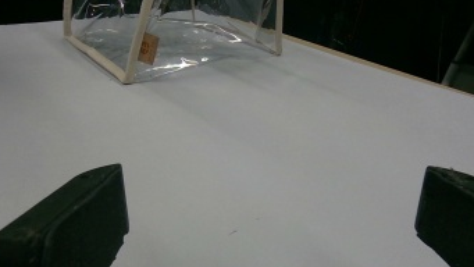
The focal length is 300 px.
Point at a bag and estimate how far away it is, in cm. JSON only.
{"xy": [188, 21], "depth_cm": 41.2}
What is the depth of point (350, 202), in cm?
21.2
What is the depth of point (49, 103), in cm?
28.8
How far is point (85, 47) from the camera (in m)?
0.398
